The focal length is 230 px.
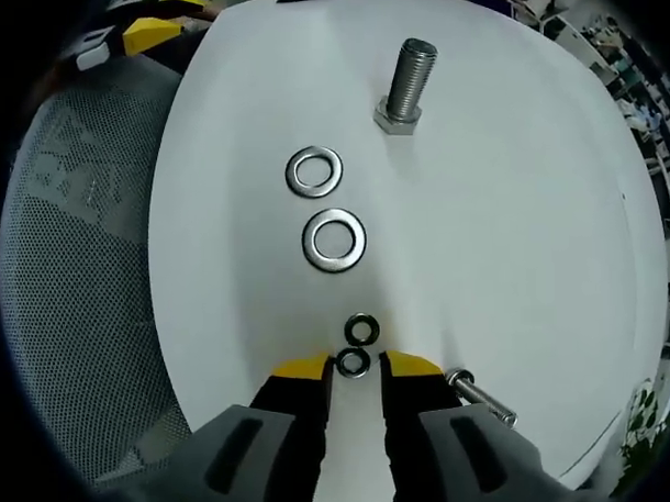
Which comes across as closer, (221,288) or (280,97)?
(221,288)

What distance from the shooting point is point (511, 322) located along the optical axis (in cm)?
11.7

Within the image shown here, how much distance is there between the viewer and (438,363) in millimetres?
117

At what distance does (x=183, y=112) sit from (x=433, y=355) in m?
0.284

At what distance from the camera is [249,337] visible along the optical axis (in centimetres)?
12.5

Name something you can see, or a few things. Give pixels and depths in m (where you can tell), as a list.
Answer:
- small stud (477, 392): 0.085 m
- large threaded stud (405, 84): 0.100 m
- small dark washer (355, 364): 0.119 m
- grey mesh chair (78, 265)

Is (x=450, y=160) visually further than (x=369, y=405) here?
Yes

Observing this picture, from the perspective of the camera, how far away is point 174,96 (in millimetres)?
169

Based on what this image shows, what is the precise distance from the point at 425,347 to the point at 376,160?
0.387ft

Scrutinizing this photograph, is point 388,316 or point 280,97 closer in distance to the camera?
point 388,316

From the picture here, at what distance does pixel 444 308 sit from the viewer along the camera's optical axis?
0.122 m

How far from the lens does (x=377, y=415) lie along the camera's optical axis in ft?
0.373

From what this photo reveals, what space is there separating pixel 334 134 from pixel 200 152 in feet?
0.345

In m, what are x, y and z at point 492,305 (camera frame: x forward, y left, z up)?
(0.120, -0.100, -0.035)

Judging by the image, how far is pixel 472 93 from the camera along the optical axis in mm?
147

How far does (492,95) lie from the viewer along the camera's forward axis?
5.79 inches

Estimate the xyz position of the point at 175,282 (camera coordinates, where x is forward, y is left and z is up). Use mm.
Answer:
(133, 112, -22)

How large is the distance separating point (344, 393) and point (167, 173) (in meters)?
0.209
